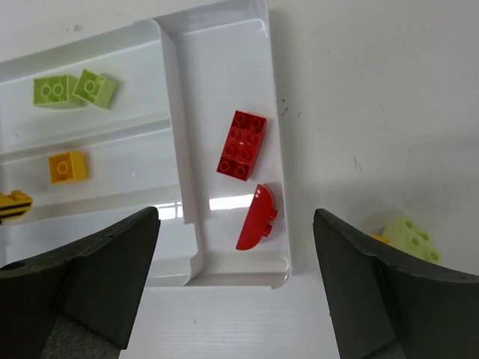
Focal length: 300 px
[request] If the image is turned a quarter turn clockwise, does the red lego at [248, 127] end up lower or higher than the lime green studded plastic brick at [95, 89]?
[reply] lower
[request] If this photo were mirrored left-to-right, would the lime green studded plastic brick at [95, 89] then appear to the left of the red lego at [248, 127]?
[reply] no
